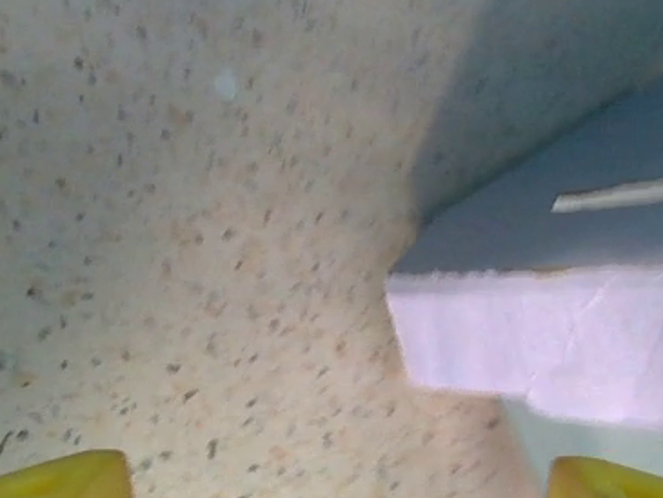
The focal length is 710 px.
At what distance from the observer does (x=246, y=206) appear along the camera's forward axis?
18.9cm

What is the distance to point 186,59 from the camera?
7.31 inches

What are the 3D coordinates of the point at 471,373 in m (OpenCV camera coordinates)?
(0.037, 0.032, 0.186)

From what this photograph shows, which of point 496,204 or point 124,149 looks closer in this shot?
point 124,149

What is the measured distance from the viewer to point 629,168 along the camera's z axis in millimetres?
214

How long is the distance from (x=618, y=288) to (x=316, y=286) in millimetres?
82

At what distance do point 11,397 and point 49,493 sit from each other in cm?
7.7

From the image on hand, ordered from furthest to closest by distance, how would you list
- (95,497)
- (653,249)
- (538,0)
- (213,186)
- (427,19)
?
(538,0), (427,19), (213,186), (653,249), (95,497)

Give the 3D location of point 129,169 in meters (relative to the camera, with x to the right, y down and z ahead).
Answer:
(-0.049, -0.019, 0.171)

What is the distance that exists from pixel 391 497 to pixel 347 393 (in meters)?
0.033

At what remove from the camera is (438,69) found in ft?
0.816

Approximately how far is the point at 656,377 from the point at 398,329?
0.241 feet

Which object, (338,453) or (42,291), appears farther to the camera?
(338,453)

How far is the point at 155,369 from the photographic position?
0.166 meters

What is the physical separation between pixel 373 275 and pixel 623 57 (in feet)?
0.661

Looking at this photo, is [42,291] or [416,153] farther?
[416,153]

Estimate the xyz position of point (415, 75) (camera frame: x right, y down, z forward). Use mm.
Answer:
(29, -59, 241)

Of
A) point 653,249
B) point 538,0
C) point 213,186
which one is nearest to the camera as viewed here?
point 653,249

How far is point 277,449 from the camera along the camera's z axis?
0.183m

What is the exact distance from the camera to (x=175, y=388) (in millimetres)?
169

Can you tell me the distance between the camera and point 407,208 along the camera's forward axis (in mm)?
228

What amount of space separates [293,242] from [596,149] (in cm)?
11.9

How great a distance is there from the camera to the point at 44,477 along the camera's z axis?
0.082 meters
